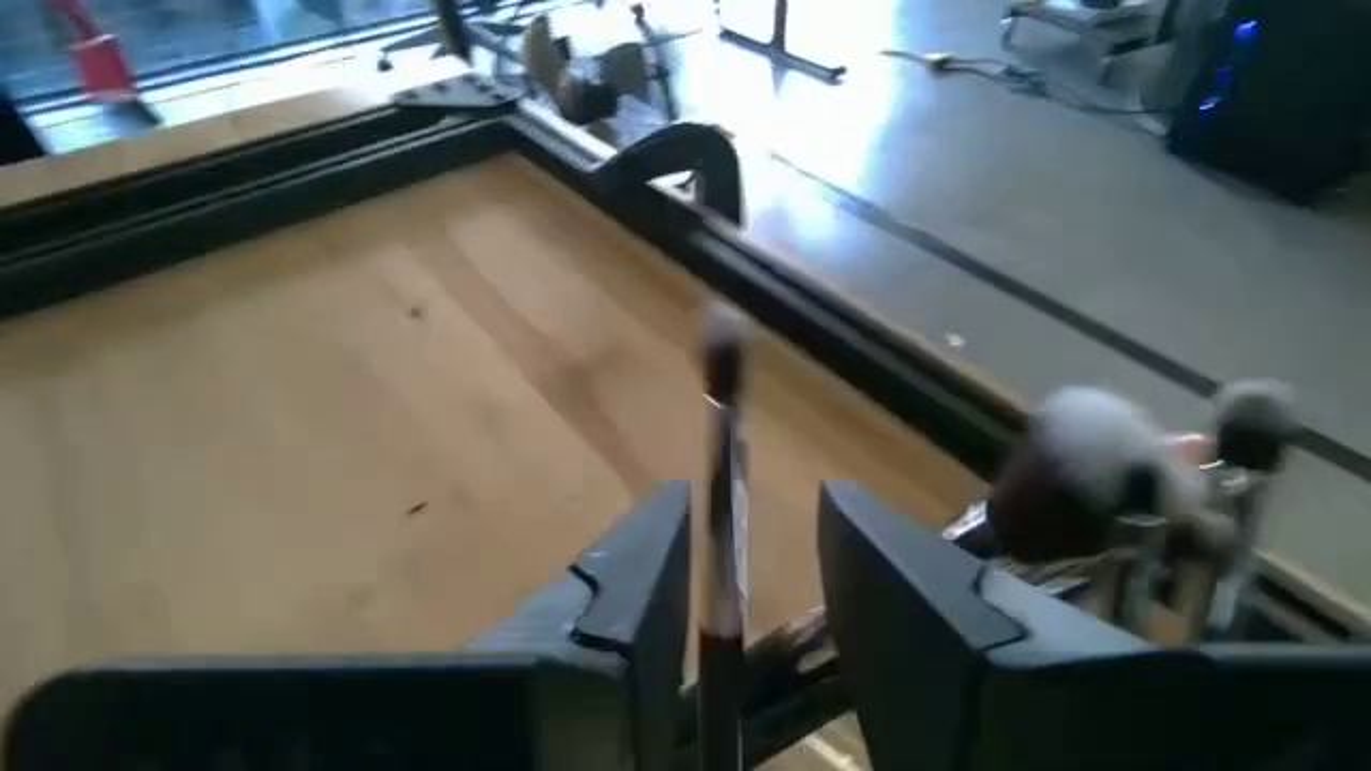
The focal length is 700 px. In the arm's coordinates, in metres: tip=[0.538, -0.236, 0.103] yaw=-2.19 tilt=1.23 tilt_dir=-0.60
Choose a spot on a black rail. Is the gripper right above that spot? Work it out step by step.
Black rail: at (429, 129)
Where the gripper would land: (768, 627)
Gap right in the image ≈ -0.173 m
Gap up in the image ≈ 0.339 m
Image right, in the arm's axes = (cos(yaw), sin(yaw)) = (cos(-2.19), sin(-2.19)) = (-0.580, -0.814)
Image up, in the arm's axes = (-sin(yaw), cos(yaw)) = (0.814, -0.580)
Move = gap right × image right + gap up × image up = -0.173 × (-0.580, -0.814) + 0.339 × (0.814, -0.580) = (0.376, -0.056) m
Goal = tip + move = (0.538, -0.236) + (0.376, -0.056) = (0.914, -0.292) m
Distance to move = √(0.376² + (-0.056)²) = 0.380 m
Lined up (within 0.02 m)? 0.380 ≥ 0.02, so no
